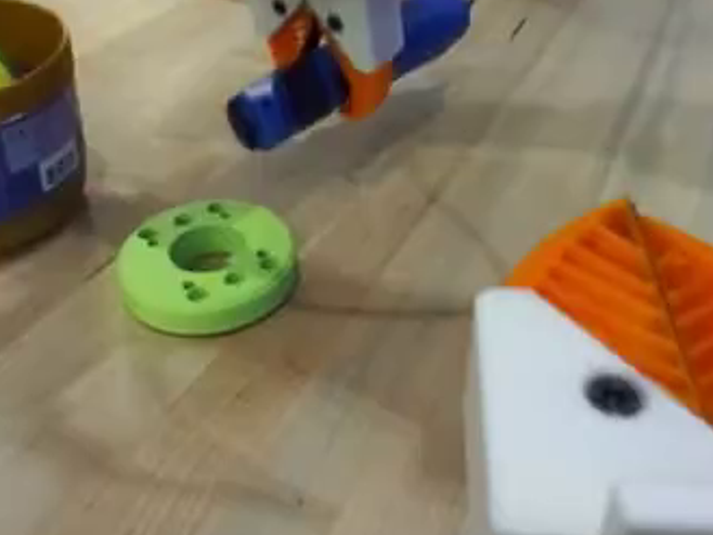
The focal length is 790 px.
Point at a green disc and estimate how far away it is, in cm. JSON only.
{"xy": [206, 258], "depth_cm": 42.0}
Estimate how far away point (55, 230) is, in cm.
44.0
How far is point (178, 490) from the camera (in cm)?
31.5
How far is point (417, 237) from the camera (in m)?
0.450
